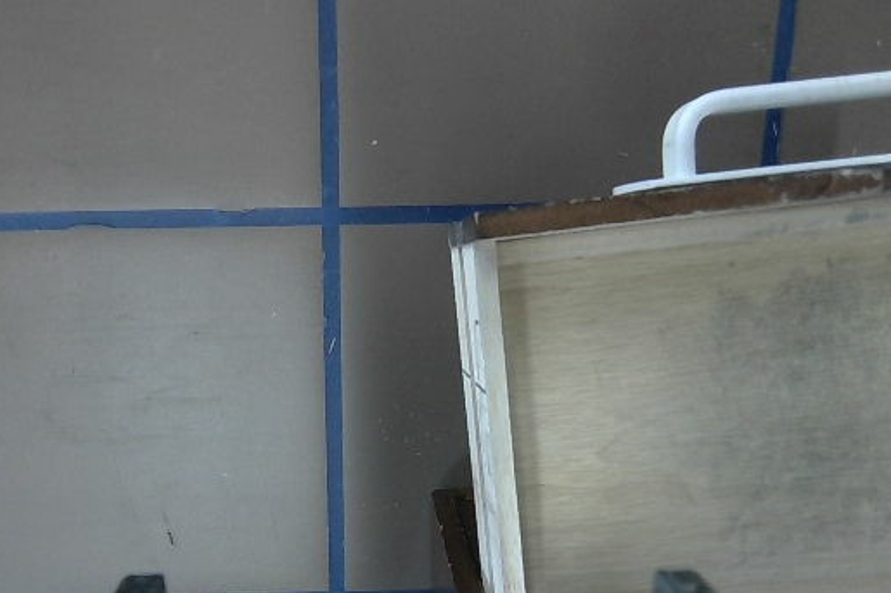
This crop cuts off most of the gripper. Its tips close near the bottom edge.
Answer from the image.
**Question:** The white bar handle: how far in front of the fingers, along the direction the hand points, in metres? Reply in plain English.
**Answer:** Around 0.169 m to go.

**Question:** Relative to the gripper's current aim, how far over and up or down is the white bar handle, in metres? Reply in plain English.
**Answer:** Shift 0.174 m to the right and 0.118 m up.

